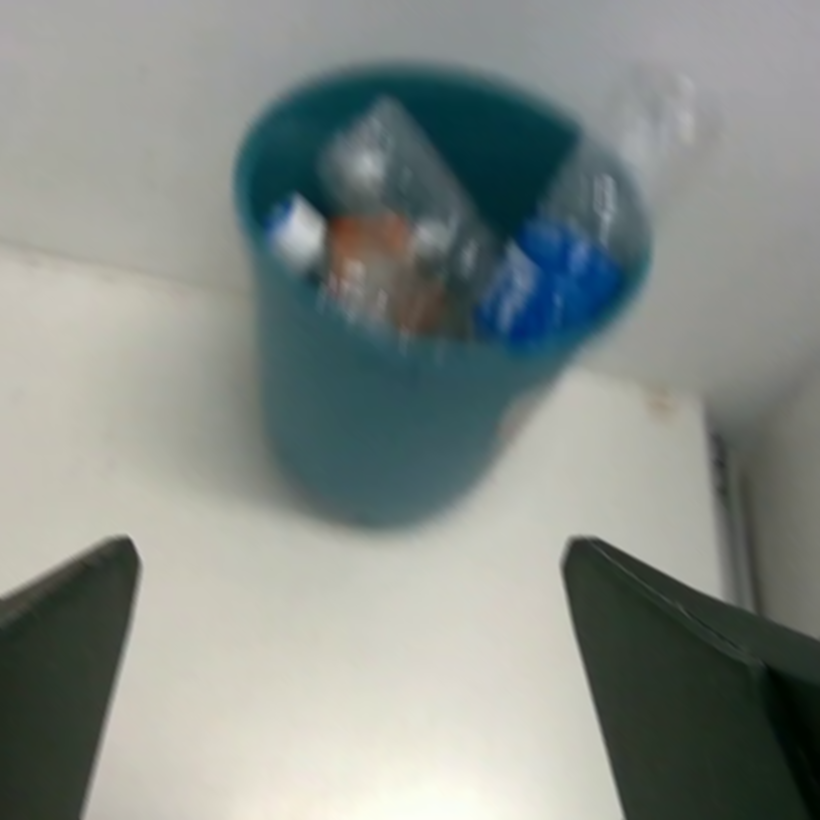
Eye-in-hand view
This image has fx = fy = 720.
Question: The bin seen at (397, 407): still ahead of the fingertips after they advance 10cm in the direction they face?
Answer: Yes

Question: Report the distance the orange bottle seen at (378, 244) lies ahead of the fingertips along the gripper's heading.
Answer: 33.5cm

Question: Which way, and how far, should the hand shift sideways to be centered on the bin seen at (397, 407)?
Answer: 2.6cm right

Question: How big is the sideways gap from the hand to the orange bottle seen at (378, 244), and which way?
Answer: 1.9cm right

